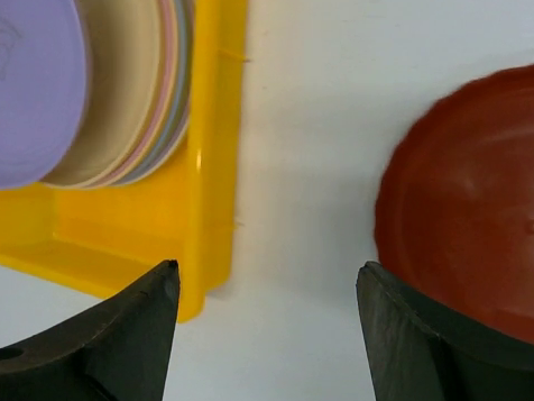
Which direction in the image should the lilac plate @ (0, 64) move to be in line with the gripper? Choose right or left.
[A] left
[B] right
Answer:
[B] right
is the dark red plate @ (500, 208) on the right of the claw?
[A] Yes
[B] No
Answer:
[A] Yes
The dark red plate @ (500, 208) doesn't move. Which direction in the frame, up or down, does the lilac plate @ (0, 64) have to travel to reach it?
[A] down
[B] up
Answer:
[A] down
